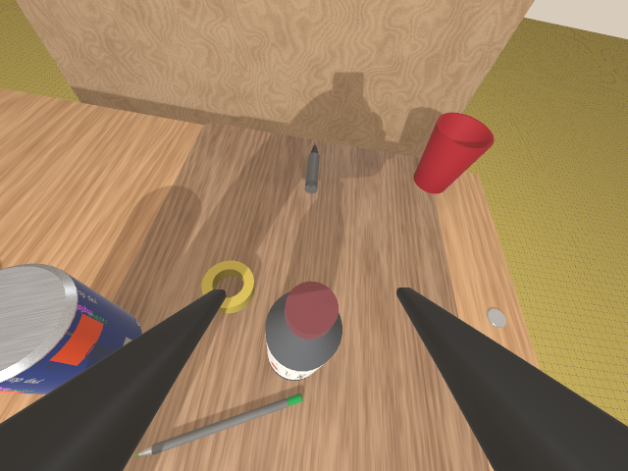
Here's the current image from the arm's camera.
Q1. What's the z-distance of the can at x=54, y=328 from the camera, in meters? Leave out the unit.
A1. 0.158

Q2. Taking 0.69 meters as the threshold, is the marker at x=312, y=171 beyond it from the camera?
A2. no

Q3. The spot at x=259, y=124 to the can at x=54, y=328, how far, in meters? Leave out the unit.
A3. 0.583

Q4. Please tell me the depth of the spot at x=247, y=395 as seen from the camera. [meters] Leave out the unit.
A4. 0.245

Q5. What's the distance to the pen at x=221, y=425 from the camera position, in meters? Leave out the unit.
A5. 0.225

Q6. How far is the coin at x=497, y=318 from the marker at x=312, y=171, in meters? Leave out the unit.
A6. 0.298

